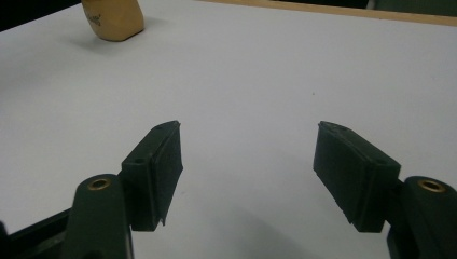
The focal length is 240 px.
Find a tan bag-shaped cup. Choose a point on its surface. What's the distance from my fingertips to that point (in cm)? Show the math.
Where the fingertips would meet: pixel (246, 143), depth ~ 11.2 cm
Tan bag-shaped cup: pixel (114, 15), depth ~ 32.5 cm
Ahead = object depth - fingertip depth = 32.5 - 11.2 = 21.3 cm
Right of the fingertips ~ -16.7 cm
Down from the fingertips ~ -16.5 cm
Total distance = sqrt(ahead**2 + right**2 + down**2) = sqrt(21.3**2 + (-16.7)**2 + (-16.5)**2) = 31.7 cm
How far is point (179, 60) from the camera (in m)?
0.283
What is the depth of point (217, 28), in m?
0.344
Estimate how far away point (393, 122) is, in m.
0.172
